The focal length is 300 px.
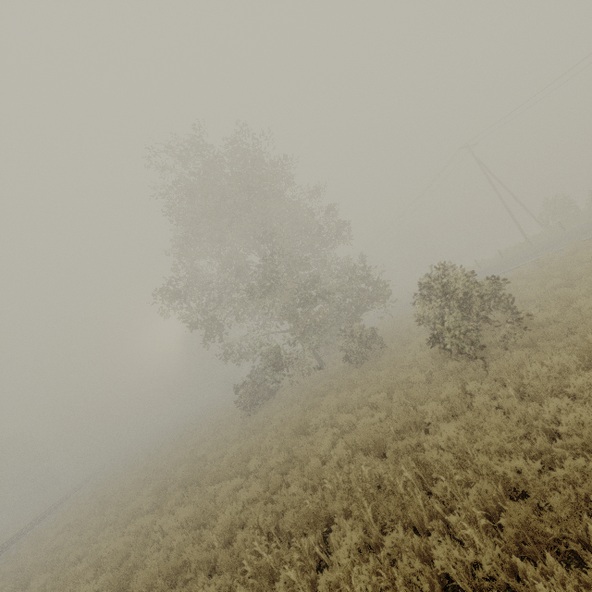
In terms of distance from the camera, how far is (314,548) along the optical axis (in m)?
5.17

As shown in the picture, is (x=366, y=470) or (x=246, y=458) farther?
(x=246, y=458)

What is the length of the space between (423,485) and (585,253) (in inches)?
538

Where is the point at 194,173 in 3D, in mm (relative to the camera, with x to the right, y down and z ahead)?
(-6715, -8126, 19625)

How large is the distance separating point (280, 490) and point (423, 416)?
451cm

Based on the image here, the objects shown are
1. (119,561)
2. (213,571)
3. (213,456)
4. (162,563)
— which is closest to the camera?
(213,571)

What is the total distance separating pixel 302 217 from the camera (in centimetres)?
2452

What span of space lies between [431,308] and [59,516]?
100ft

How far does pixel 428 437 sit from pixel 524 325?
5.54 m

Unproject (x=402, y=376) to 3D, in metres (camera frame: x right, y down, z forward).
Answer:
(3.89, 2.91, 10.78)

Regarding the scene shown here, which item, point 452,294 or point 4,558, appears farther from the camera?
point 4,558

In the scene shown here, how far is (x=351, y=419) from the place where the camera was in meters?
9.80

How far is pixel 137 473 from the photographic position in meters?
23.6

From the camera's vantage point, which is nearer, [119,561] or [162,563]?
[162,563]

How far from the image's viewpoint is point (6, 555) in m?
18.1

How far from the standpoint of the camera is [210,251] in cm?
2358

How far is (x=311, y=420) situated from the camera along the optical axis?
40.1 feet

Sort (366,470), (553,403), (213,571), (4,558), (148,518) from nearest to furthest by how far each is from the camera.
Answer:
(553,403) → (366,470) → (213,571) → (148,518) → (4,558)
